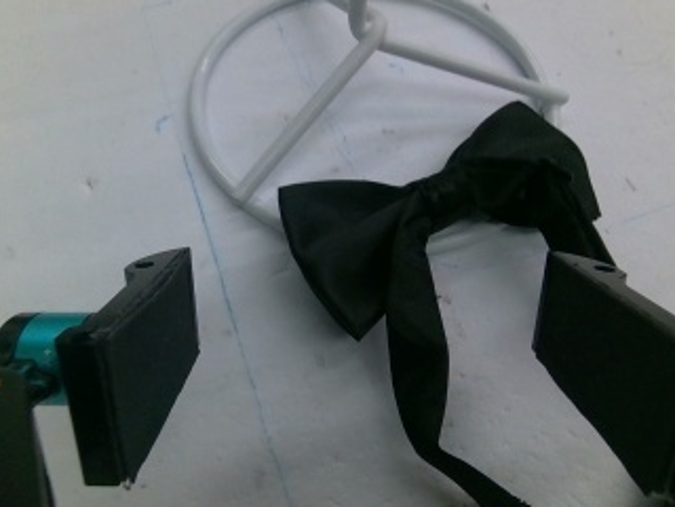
Does the camera see the spot at (x=131, y=26) at a greater distance than the spot at (x=387, y=410)? Write 1 for yes and 0 for no.

1

What's nearer the camera in this picture, the spot at (x=408, y=89) or the spot at (x=201, y=453)?

The spot at (x=201, y=453)

camera to the spot at (x=226, y=294) distance pls
I need it in centimeters.

13.7cm

